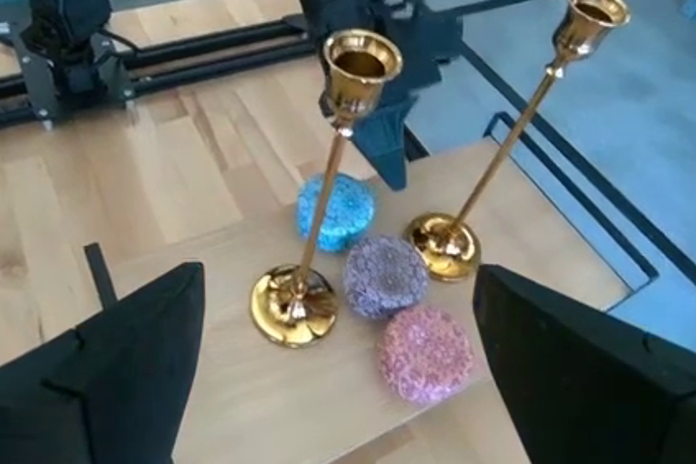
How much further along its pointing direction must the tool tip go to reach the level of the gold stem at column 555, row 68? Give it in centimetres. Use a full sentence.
In the pointing direction, the distance still to close between the jaws and the gold stem at column 555, row 68 is 20.5 cm.

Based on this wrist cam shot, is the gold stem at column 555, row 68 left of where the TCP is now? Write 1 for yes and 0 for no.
0

